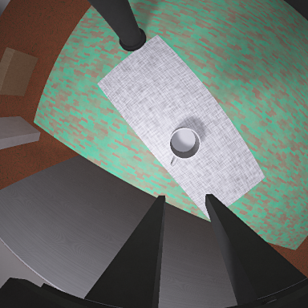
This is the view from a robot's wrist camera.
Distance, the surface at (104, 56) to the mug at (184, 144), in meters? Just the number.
0.411

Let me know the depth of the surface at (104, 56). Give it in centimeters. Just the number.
46.1

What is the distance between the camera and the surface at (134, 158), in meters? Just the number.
0.517

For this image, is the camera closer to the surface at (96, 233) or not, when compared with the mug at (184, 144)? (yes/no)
no

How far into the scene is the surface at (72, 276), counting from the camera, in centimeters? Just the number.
36.9

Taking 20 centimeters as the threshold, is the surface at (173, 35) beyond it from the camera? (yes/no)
yes

